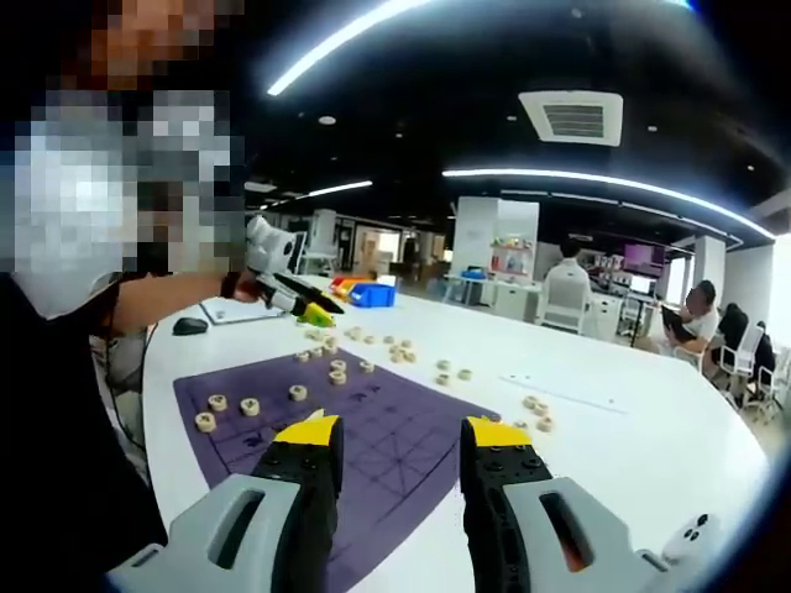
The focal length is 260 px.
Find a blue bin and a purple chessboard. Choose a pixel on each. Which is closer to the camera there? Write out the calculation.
Blue bin: pixel (366, 295), depth ~ 99.9 cm
Purple chessboard: pixel (402, 425), depth ~ 31.8 cm
Comparison: 31.8 < 99.9
Closer to the camera: purple chessboard
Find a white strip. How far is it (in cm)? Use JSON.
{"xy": [462, 172], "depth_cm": 386.5}
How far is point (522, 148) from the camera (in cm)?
266.9
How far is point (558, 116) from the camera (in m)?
1.603
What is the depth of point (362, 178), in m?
4.809
